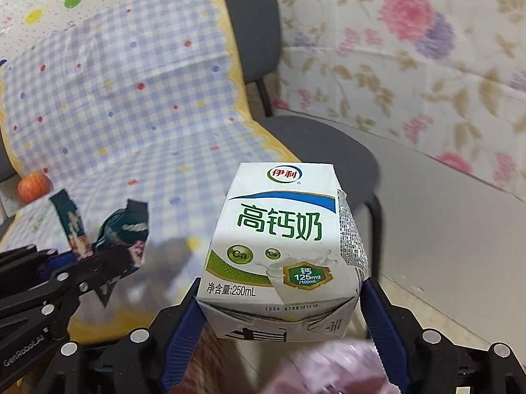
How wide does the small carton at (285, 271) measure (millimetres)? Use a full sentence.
The physical width of the small carton at (285, 271) comes out to 75 millimetres.
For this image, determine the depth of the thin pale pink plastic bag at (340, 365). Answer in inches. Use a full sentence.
From where the picture was taken, the thin pale pink plastic bag at (340, 365) is about 12.9 inches away.
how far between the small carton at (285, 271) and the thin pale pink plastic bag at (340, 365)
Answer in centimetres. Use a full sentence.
The real-world distance between the small carton at (285, 271) and the thin pale pink plastic bag at (340, 365) is approximately 29.9 centimetres.
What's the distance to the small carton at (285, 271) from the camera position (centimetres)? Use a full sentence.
Looking through the camera, the small carton at (285, 271) is about 11.1 centimetres away.
